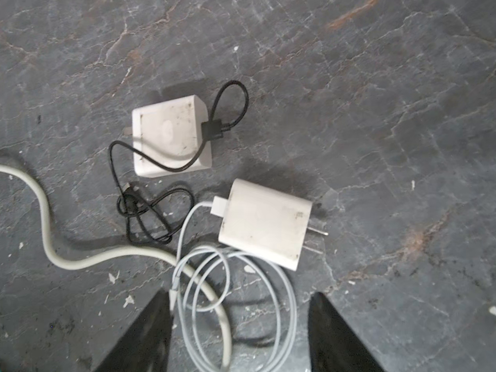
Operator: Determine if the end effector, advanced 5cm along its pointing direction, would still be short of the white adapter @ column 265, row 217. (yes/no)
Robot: yes
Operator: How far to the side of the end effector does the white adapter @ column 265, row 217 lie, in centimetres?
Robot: right 2.0cm
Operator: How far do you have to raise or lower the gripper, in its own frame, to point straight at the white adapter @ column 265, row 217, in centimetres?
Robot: down 3.5cm
